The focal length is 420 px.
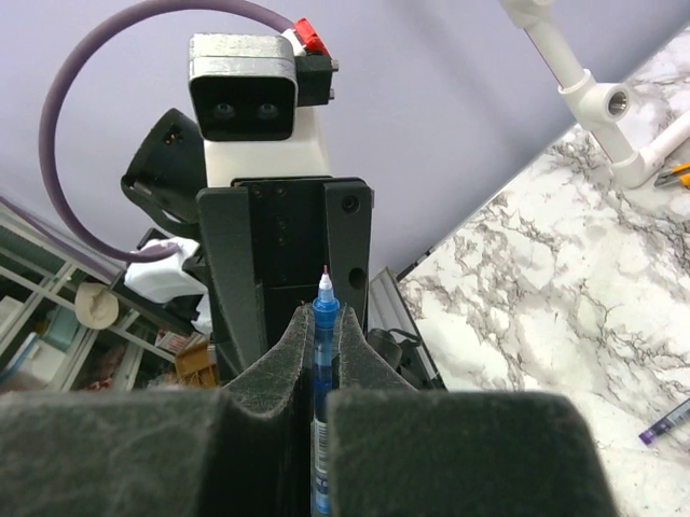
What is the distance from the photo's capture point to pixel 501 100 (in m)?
0.682

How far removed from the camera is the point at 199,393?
0.035 meters

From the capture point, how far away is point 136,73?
0.575m

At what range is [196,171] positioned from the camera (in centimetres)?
24.7

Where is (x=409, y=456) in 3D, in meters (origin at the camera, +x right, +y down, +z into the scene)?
(0.004, 0.014, 0.030)

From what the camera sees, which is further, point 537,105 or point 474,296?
point 537,105

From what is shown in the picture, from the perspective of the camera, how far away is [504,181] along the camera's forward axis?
758 millimetres

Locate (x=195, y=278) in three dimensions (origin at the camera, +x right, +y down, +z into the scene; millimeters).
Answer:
(-143, 16, 395)

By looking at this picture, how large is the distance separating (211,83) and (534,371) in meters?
0.464

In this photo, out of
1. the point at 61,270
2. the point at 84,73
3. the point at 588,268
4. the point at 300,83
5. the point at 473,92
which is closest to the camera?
the point at 300,83

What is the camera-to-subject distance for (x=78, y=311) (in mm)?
2211

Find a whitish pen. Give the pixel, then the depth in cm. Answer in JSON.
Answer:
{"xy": [668, 423], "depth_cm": 36.3}

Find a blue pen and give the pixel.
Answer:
(321,361)

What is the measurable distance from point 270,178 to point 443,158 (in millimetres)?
574

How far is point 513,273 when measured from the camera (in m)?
0.590

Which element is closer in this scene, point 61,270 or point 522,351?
point 522,351

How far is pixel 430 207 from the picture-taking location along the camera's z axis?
76.0 cm

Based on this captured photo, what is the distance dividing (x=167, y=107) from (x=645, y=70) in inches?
27.99

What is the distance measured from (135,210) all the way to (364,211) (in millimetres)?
600
